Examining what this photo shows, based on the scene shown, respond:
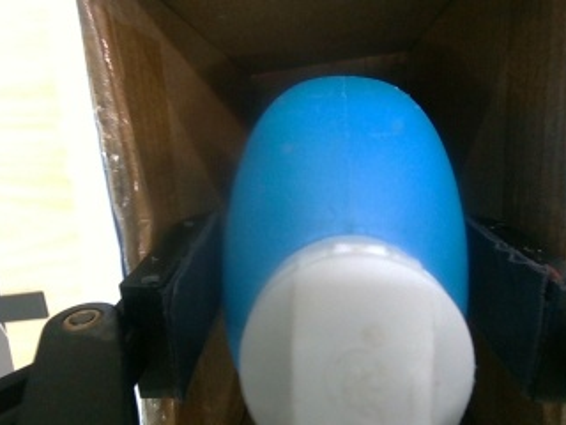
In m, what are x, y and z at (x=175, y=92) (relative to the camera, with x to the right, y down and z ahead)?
(-0.029, -0.033, 0.107)

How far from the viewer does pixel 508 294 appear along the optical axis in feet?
0.24

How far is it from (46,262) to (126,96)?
244 millimetres

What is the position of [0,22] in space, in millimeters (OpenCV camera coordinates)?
(-181, -123, 253)

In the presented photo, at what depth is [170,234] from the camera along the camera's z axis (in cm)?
8.3

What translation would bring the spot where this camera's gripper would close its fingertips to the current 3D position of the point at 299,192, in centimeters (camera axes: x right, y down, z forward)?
(-1.2, -1.0, -4.4)

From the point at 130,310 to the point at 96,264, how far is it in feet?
0.75

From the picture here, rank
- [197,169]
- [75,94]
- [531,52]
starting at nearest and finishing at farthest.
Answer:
[531,52]
[197,169]
[75,94]

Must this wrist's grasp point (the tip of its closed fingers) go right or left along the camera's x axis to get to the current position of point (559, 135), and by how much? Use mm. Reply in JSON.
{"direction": "right", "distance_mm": 42}

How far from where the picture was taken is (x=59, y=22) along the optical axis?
0.24m

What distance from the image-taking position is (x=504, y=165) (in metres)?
0.10

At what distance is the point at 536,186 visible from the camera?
84 mm

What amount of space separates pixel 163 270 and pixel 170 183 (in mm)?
24

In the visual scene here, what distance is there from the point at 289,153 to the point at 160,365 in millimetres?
44

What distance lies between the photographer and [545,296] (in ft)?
0.21

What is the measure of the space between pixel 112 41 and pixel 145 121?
0.02 m

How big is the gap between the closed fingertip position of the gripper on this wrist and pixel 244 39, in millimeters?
88

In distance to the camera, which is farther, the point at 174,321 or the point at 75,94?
the point at 75,94

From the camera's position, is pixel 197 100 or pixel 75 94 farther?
pixel 75 94

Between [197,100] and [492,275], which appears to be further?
[197,100]

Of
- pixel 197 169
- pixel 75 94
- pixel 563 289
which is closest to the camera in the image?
pixel 563 289

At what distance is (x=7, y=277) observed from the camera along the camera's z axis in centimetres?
28.0

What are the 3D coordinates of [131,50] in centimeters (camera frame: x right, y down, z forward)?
(-3.3, -3.5, 8.4)

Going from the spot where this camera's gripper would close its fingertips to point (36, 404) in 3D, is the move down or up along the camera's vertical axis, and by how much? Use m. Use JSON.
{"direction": "down", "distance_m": 0.017}

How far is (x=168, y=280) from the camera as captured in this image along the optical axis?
0.220 feet

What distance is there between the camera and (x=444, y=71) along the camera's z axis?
149 millimetres

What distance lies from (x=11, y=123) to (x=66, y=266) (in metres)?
0.10
